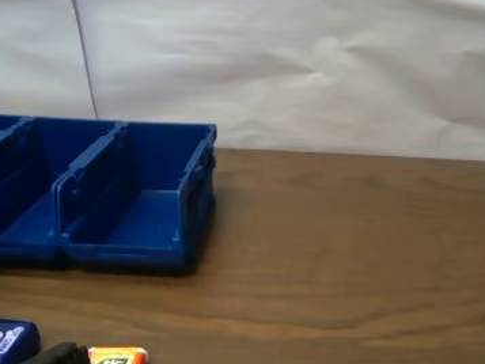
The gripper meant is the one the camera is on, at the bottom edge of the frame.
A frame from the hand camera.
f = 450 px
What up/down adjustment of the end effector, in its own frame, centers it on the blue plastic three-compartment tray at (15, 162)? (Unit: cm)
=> It's 9.0 cm down in the gripper's frame.
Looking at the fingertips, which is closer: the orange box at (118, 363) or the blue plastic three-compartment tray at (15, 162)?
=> The orange box.
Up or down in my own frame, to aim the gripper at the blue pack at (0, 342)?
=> The gripper should go down.
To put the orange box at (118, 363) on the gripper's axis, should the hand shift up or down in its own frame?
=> Go down.
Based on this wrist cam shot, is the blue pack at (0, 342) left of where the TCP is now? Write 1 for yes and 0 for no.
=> 1
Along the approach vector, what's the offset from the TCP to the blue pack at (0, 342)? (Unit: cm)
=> 12.9 cm more.
